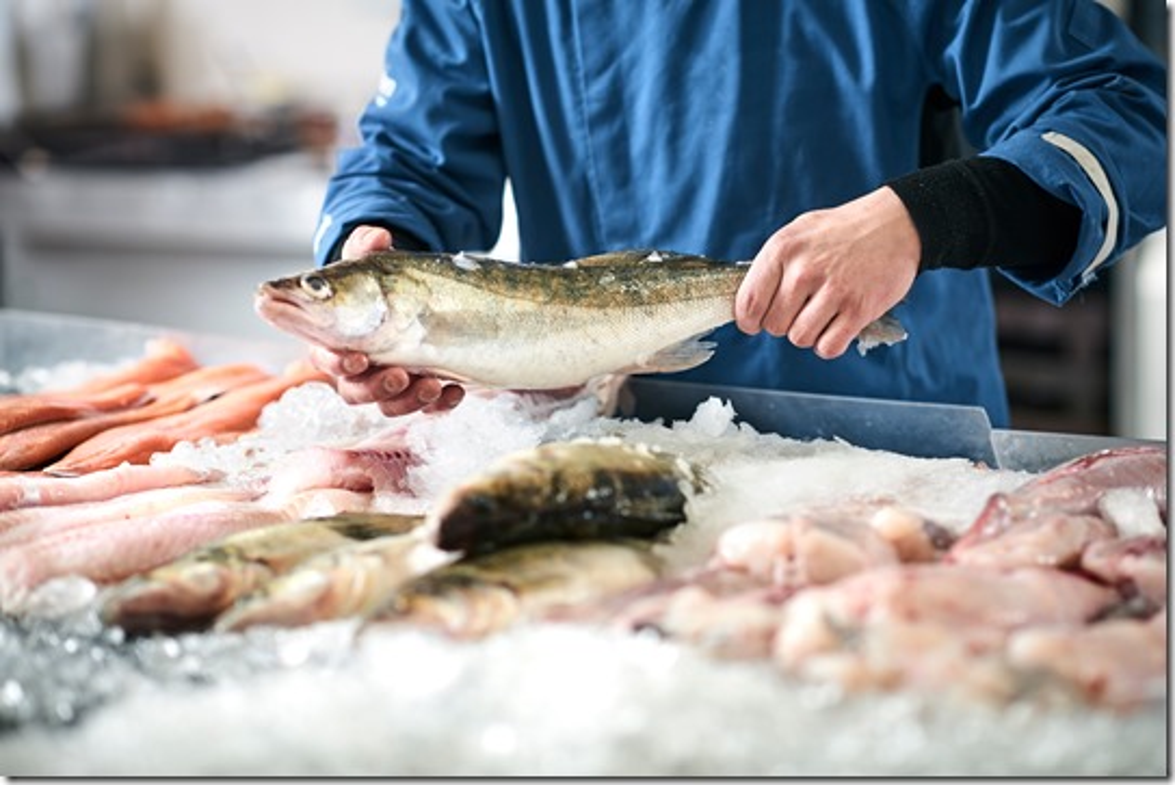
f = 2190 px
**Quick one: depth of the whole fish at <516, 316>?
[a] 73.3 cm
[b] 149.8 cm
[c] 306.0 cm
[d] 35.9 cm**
[b] 149.8 cm

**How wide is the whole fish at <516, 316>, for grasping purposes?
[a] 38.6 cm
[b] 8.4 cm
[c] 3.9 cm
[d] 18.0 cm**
[b] 8.4 cm

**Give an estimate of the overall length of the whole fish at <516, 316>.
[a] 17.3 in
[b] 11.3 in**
[a] 17.3 in

